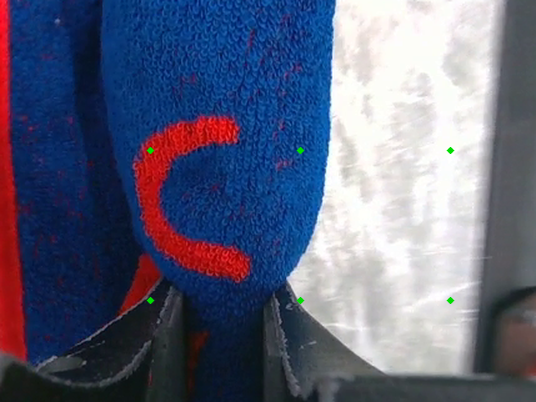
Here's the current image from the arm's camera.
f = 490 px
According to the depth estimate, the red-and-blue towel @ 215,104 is 104 millimeters from the camera.
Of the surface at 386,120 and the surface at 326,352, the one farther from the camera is the surface at 386,120.
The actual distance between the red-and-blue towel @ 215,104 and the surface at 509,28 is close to 200 millimeters.
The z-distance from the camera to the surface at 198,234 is 112 millimeters.
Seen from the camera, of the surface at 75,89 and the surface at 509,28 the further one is the surface at 509,28.
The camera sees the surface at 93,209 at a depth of 126 millimeters.
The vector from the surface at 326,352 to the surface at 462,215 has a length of 194 millimeters.
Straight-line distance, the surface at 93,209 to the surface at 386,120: 128 millimeters.
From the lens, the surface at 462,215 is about 254 millimeters away.
